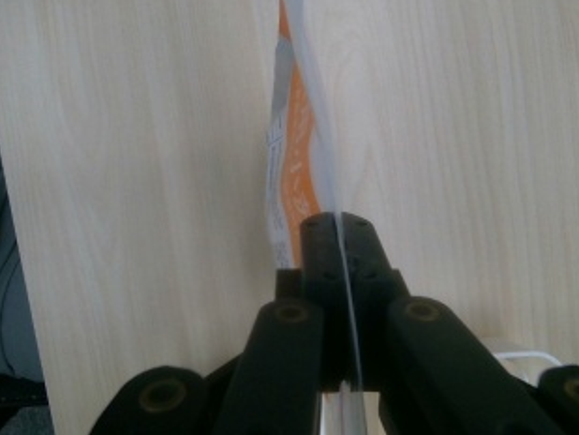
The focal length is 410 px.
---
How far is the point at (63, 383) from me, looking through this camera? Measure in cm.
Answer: 29.9
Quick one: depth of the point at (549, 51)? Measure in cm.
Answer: 29.3
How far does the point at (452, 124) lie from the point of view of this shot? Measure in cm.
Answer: 29.6
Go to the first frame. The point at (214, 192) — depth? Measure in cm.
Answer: 29.5
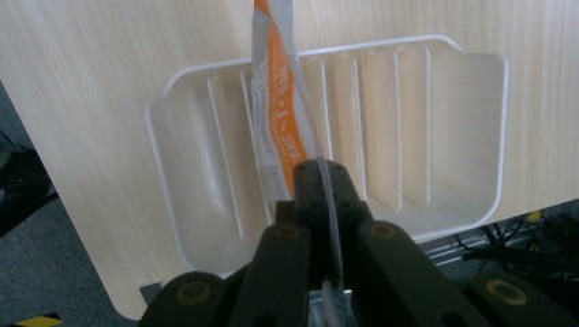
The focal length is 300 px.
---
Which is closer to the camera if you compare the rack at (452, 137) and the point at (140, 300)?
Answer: rack at (452, 137)
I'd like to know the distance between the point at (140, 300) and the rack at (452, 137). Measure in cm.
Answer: 34.1
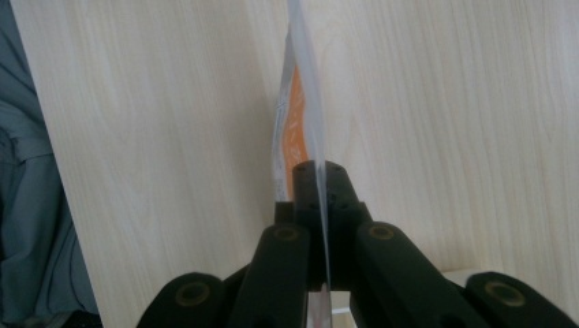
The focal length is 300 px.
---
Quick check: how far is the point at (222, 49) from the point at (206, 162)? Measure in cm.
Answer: 9.6
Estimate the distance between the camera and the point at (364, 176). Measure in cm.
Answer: 26.2
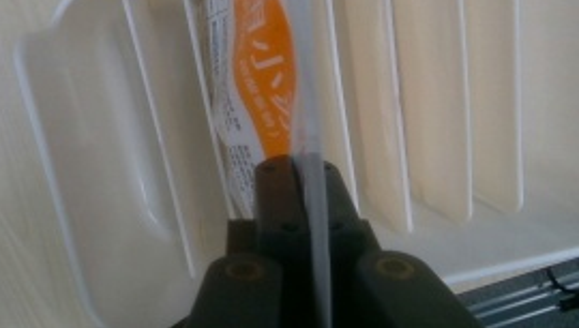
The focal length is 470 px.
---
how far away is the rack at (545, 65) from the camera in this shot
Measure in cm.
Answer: 23.4
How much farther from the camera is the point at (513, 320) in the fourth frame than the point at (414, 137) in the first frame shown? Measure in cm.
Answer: 82.4
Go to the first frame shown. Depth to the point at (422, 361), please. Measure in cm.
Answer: 6.0
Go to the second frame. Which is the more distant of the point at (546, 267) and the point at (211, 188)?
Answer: point at (546, 267)
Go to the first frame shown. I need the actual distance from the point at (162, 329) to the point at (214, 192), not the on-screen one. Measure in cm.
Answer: 10.8
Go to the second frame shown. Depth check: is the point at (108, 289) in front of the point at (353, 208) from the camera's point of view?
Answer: nope
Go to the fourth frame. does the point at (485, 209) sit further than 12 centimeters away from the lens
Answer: yep
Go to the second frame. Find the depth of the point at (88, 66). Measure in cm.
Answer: 24.2
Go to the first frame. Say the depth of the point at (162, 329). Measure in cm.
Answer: 30.1
